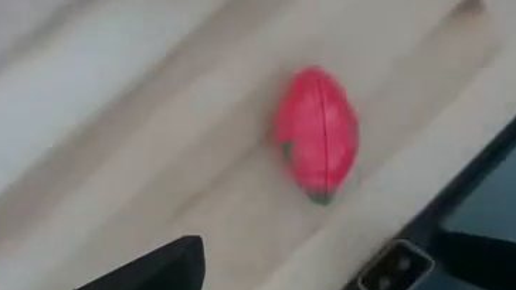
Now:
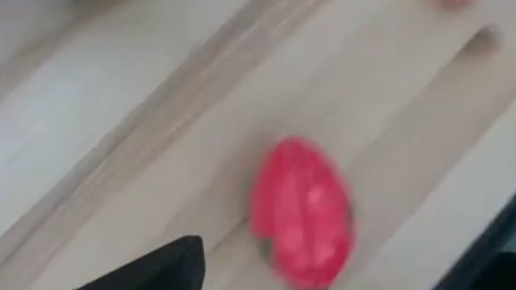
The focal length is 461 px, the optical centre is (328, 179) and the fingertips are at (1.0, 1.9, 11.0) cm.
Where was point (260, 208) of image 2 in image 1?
[283, 121]
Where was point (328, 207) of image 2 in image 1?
[339, 123]
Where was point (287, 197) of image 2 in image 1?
[306, 112]
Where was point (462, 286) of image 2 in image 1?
[446, 213]
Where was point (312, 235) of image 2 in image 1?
[325, 145]
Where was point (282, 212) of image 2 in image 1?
[301, 125]
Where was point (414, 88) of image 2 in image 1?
[412, 38]
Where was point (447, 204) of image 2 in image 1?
[436, 140]
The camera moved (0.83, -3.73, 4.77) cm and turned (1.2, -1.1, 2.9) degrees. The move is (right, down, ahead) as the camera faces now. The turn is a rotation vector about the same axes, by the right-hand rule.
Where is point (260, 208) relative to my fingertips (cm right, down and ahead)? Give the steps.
In image 1: (283, 121)
Lens distortion: small
Without the rotation = (283, 121) rotated by (-1.2, 1.1, -2.9) degrees = (289, 133)
Parallax in y = 133 − 208 = -75 px
Pixels from centre = 133 − 179 = -46 px
Depth = (focal length × move down − pixels from centre × move ahead) / parallax = (461 × (-3.73) − (-46) × 4.77) / (-75) = (-1719.53 − (-219.42)) / (-75) = -1500.11 / (-75) = 20.0 cm
Right of the camera = (x − centre x) × depth / focal length = (260 − 328) × 20.0 / 461 = -3.0 cm
Down from the camera = (y − centre y) × depth / focal length = (208 − 179) × 20.0 / 461 = 1.3 cm
Offset = (right, down, depth) − fingertips = (-3.0, 1.3, 20.0) − (1.0, 1.9, 11.0) = (-4.0, -0.6, 9.0) cm
Between the fingers? no
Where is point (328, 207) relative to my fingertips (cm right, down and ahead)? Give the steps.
In image 1: (339, 123)
Lens distortion: small
Without the rotation = (339, 123) rotated by (-1.2, 1.1, -2.9) degrees = (345, 132)
Parallax in y = 132 − 207 = -75 px
Pixels from centre = 132 − 179 = -47 px
Depth = (focal length × move down − pixels from centre × move ahead) / parallax = (461 × (-3.73) − (-47) × 4.77) / (-75) = (-1719.53 − (-224.19)) / (-75) = -1495.34 / (-75) = 19.9 cm
Right of the camera = (x − centre x) × depth / focal length = (328 − 328) × 19.9 / 461 = 0.0 cm
Down from the camera = (y − centre y) × depth / focal length = (207 − 179) × 19.9 / 461 = 1.2 cm
Offset = (right, down, depth) − fingertips = (0.0, 1.2, 19.9) − (1.0, 1.9, 11.0) = (-1.0, -0.7, 8.9) cm
Between the fingers? no
